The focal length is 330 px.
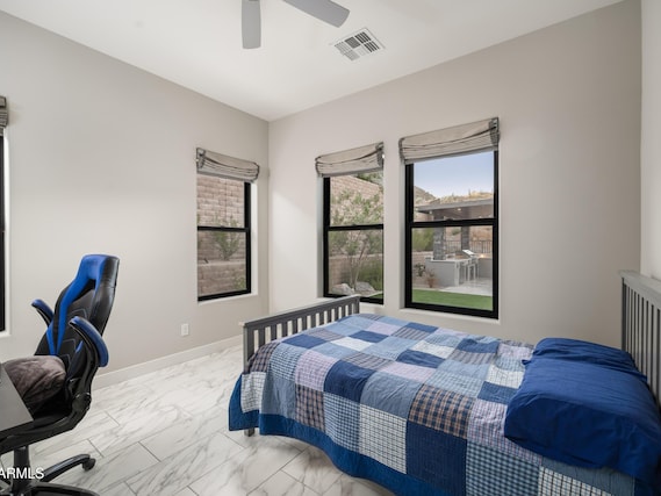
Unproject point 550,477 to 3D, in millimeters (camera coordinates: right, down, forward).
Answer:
(718, 752, 1067)

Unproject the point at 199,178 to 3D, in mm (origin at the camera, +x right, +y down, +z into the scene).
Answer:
(-1415, -751, 3543)

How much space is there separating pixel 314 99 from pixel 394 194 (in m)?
1.41

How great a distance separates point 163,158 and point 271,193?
4.33 ft

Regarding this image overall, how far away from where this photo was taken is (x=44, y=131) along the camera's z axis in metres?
2.44

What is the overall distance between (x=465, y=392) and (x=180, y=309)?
9.13 feet

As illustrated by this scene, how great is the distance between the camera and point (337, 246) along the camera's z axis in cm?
377

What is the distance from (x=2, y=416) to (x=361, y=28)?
2.79 meters

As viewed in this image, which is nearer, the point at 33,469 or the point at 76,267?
the point at 33,469

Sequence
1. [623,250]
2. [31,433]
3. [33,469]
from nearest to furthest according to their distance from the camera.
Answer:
[31,433]
[33,469]
[623,250]

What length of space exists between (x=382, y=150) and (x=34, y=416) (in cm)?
300

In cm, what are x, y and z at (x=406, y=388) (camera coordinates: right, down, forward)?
(34, 63, 146)

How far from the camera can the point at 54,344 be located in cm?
176

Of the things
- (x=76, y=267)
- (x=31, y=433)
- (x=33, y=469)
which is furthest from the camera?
(x=76, y=267)

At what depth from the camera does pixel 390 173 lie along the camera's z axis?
317 centimetres

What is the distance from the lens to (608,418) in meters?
1.02

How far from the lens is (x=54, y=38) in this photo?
2.48 meters

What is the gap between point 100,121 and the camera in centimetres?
271

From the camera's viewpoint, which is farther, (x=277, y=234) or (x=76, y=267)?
(x=277, y=234)

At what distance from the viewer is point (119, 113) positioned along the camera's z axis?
2.83 meters

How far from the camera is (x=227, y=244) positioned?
3.84m

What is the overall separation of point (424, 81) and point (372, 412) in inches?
109

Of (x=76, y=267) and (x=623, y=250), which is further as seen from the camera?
(x=76, y=267)
